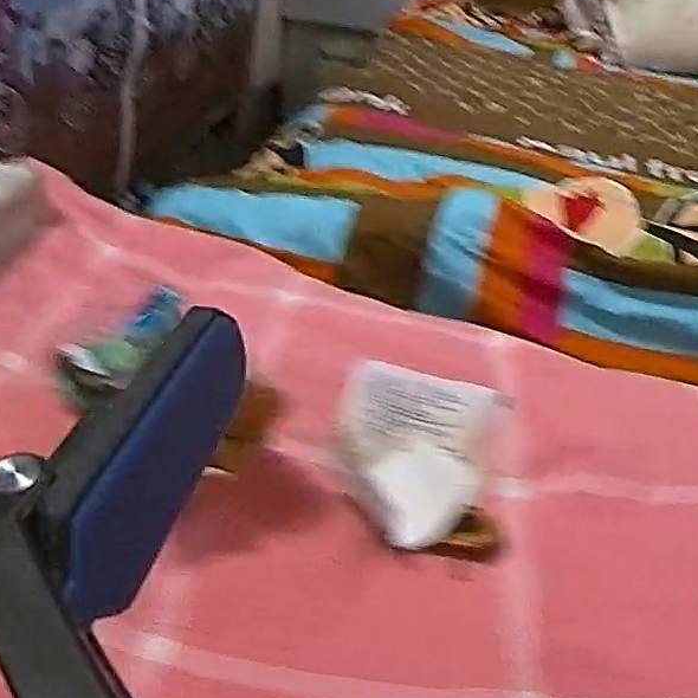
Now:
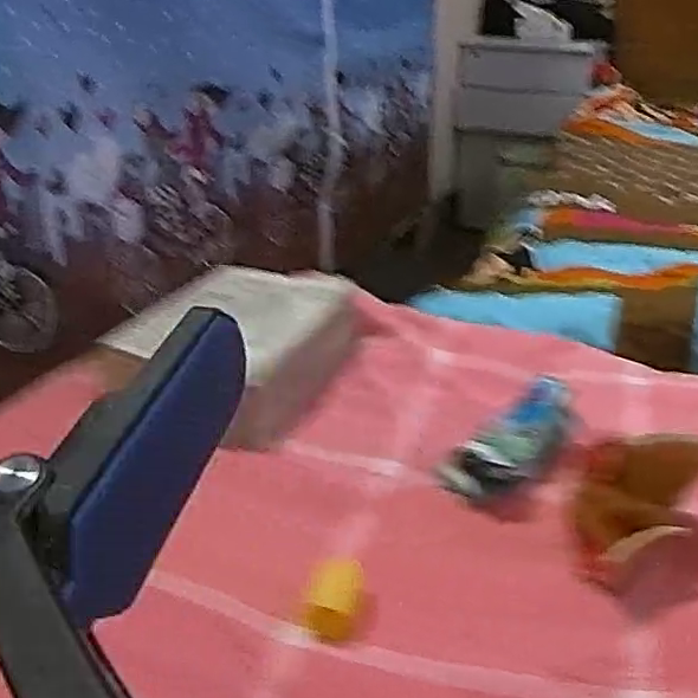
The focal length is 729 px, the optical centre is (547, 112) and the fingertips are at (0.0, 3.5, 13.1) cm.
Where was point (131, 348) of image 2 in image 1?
out of view
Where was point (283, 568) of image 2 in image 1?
out of view
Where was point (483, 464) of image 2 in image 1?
[76, 369]
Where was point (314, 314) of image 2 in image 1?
out of view
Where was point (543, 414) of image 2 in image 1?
[158, 323]
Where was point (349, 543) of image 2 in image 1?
out of view
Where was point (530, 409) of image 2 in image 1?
[146, 317]
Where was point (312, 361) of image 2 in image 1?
out of view
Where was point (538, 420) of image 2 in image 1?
[151, 329]
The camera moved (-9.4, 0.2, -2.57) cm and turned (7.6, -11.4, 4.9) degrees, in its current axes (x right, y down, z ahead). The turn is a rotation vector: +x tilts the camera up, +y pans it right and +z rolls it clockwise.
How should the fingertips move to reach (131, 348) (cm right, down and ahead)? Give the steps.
Match in image 1: out of view, so can't triangulate
Depth ≈ 28.6 cm
Right of the camera ≈ -19.3 cm
Down from the camera ≈ 11.0 cm
From the fingertips = (right, down, depth) - fingertips = (-19.3, 11.0, 28.6) - (0.0, 3.5, 13.1) = (-19.3, 7.5, 15.5) cm
Between the fingers? no
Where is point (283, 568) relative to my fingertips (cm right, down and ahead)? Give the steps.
Match in image 1: out of view, so can't triangulate
Depth ≈ 20.4 cm
Right of the camera ≈ -9.1 cm
Down from the camera ≈ 15.8 cm
From the fingertips = (right, down, depth) - fingertips = (-9.1, 15.8, 20.4) - (0.0, 3.5, 13.1) = (-9.1, 12.3, 7.3) cm
Between the fingers? no
